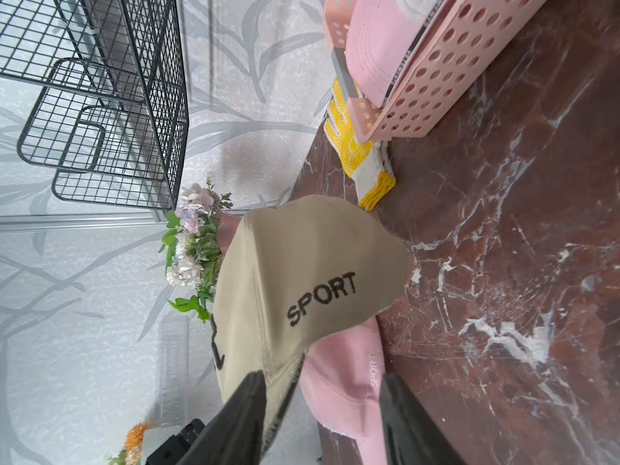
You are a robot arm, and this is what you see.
Query: Is the spot at (265, 76) or the spot at (182, 345) the nearer one?
Result: spot at (265, 76)
Query: How far is it from the spot at (369, 434) over to the spot at (549, 126) (cm)? Leave out the unit.
Result: 41.1
Query: Which of the spot at (204, 102) and the spot at (485, 131) is at the front, depth-wise?
Result: spot at (485, 131)
Query: What's the range from the camera to the spot at (529, 314) (cm)? Leave out the unit.
Result: 20.9
Query: Which of these is closer to the viewer: the spot at (549, 126) or the spot at (369, 434)?
Result: spot at (549, 126)
Query: How far is it from the spot at (529, 314) over to the spot at (265, 76) (cm)? Leave out the unit.
Result: 52.4
